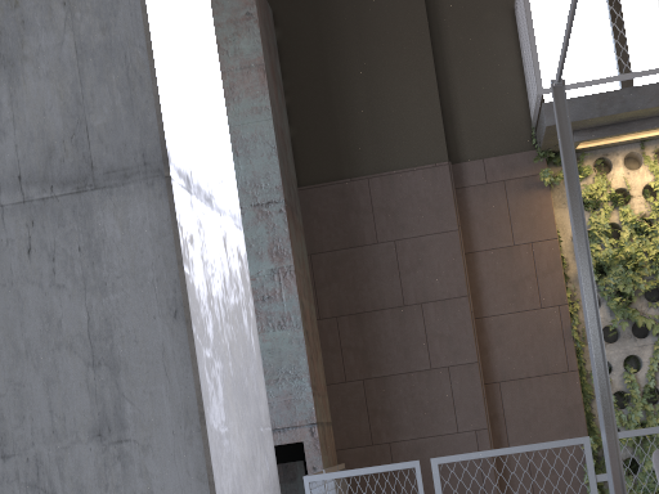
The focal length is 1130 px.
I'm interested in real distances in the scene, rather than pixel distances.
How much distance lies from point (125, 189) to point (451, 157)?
7.29 metres

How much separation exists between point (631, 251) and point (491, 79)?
1.69 m

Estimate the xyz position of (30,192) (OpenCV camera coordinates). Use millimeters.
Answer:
(-429, -76, 1642)

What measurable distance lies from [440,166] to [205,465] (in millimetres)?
7227

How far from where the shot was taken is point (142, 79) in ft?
5.40

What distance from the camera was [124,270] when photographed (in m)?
1.61

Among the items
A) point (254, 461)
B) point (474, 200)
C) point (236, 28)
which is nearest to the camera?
point (254, 461)

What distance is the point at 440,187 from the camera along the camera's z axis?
28.3 ft

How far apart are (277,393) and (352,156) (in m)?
2.04

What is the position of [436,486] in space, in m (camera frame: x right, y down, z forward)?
(0.62, 1.37, 6.37)

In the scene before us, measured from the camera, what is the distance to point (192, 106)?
6.08 ft

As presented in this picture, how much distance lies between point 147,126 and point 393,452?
6988mm

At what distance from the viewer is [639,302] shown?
8559mm

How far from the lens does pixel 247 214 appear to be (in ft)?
26.1

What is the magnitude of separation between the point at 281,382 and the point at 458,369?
1.45 meters

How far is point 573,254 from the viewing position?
8678 mm

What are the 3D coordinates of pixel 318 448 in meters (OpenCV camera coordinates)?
(-0.08, 1.38, 7.66)

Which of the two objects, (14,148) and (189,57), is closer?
(14,148)

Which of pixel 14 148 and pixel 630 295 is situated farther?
pixel 630 295

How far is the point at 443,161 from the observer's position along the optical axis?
28.4 feet

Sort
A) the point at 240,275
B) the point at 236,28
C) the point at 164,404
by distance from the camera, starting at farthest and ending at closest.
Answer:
the point at 236,28 > the point at 240,275 > the point at 164,404

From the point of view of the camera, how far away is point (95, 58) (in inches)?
65.3

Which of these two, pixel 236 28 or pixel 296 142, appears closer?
pixel 236 28
